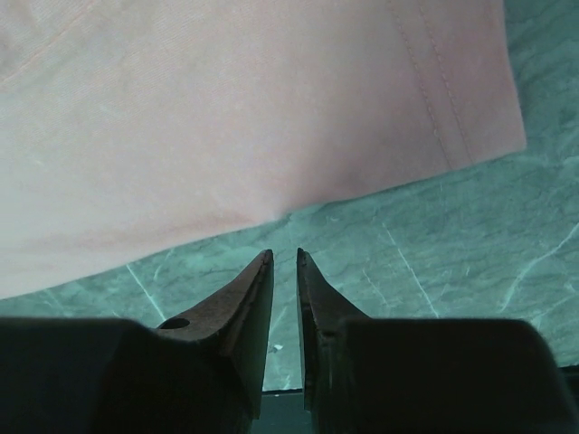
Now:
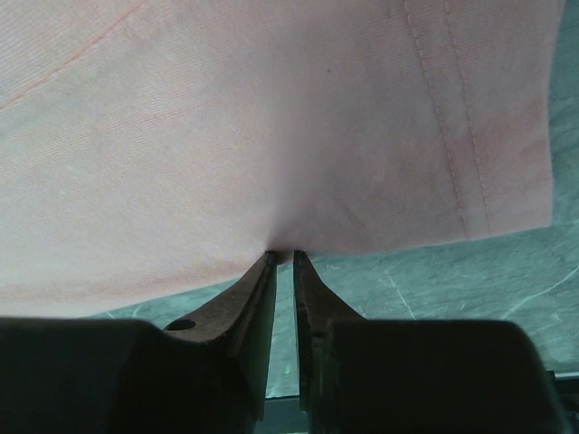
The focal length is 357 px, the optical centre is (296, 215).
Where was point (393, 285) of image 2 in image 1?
[392, 242]
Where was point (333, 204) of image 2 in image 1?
[325, 144]
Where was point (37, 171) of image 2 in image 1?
[77, 114]
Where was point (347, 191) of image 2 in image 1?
[337, 128]
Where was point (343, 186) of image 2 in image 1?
[332, 123]
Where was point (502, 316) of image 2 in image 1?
[511, 287]
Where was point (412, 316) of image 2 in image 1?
[418, 283]
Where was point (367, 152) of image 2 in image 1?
[350, 85]
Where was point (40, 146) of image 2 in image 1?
[80, 89]
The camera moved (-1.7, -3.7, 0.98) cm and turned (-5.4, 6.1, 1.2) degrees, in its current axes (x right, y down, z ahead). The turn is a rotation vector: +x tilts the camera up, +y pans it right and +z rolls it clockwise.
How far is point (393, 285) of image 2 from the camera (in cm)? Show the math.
In image 1: (392, 242)
Lens distortion: small
Corrected for the turn = (392, 242) rotated by (5.4, -6.1, -1.2) degrees = (352, 206)
Disparity in y = 206 - 285 = -79 px
Pixels from centre = 206 - 215 = -9 px
Depth = (focal length · move down - pixels from centre · move ahead) / disparity = (357 · (-3.7) - (-9) · 0.98) / (-79) = (-1320.9 - (-8.82)) / (-79) = -1312.08 / (-79) = 16.6 cm
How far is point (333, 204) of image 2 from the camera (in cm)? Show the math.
In image 1: (325, 144)
Lens distortion: small
Corrected for the turn = (325, 144) rotated by (5.4, -6.1, -1.2) degrees = (285, 108)
Disparity in y = 108 - 204 = -96 px
Pixels from centre = 108 - 215 = -107 px
Depth = (focal length · move down - pixels from centre · move ahead) / disparity = (357 · (-3.7) - (-107) · 0.98) / (-96) = (-1320.9 - (-104.86)) / (-96) = -1216.04 / (-96) = 12.7 cm
